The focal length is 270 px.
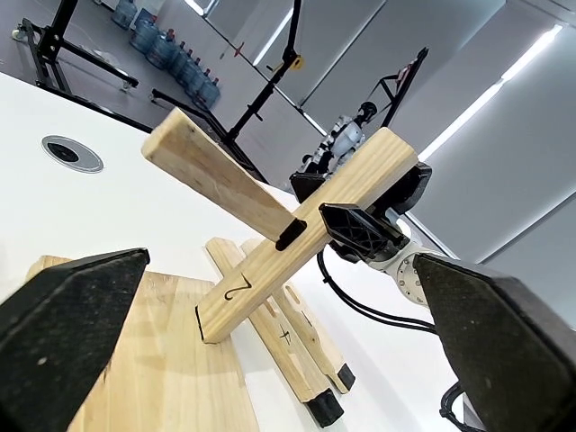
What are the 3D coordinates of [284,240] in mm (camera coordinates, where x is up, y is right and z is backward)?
(-4, -3, -231)

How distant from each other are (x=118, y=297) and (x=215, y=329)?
0.171m

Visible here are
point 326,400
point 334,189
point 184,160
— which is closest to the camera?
point 184,160

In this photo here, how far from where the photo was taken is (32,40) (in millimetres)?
1746

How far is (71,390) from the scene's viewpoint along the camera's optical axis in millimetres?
62

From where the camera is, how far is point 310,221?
0.752 ft

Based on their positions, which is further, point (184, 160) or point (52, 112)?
point (52, 112)

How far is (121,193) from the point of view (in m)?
0.313

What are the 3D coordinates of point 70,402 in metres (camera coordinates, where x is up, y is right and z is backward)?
(-0.038, -0.050, -0.062)

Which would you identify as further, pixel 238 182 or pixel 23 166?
pixel 23 166

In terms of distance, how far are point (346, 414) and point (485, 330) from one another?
0.315 m

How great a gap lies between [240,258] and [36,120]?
0.896 ft

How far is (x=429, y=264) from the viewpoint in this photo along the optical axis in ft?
0.281

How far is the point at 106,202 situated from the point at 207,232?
123mm

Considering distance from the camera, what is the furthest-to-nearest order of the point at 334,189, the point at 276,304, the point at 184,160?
the point at 276,304 > the point at 334,189 > the point at 184,160

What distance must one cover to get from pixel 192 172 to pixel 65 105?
333mm

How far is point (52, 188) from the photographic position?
0.253m

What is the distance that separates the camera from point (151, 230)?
0.998 ft

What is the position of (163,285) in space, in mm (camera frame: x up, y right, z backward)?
(-45, -111, -243)

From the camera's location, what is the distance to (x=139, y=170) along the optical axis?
0.372 m

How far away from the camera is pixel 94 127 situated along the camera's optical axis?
0.367 m

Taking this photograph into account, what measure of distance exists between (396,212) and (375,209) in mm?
24

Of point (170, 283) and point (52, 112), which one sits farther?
point (52, 112)
